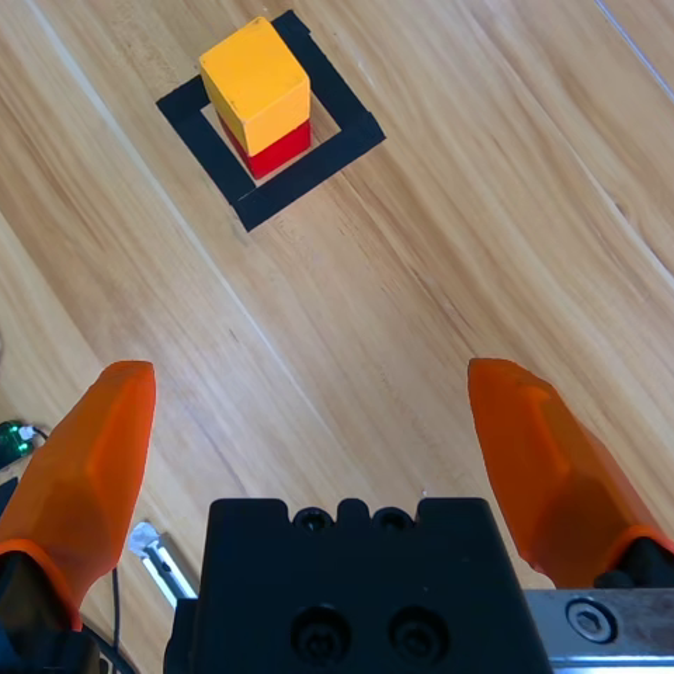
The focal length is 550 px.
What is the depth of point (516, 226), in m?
0.329
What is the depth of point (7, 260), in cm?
34.0
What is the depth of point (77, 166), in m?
0.342
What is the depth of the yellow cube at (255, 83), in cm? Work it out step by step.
Real size ≈ 5.3 cm
Edge pixels: (226, 39), (288, 132)
Size in the image = √((288 - 226)² + (132 - 39)²) = 112 px
Depth = focal length · real size / size in the image = 550 · 5.3 / 112 = 26.0 cm
